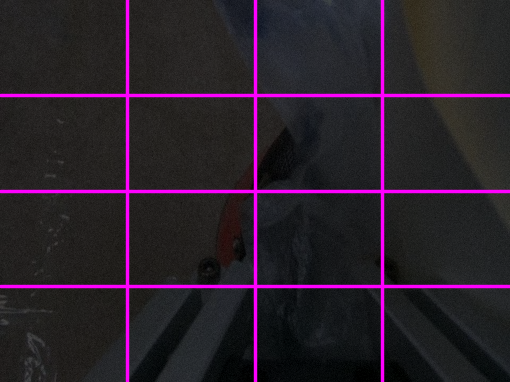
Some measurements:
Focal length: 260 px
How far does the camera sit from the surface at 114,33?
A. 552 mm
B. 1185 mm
A. 552 mm
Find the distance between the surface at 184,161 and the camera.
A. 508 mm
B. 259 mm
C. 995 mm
A. 508 mm
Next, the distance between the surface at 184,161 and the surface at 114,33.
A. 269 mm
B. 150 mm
A. 269 mm
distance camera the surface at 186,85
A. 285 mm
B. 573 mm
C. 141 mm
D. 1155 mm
B. 573 mm
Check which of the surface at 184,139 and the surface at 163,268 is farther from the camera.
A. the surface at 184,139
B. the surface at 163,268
A. the surface at 184,139
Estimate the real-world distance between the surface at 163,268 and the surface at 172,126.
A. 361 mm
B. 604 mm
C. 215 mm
C. 215 mm
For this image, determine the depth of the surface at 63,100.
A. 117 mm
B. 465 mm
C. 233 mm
B. 465 mm
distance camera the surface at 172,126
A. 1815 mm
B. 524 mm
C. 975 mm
B. 524 mm
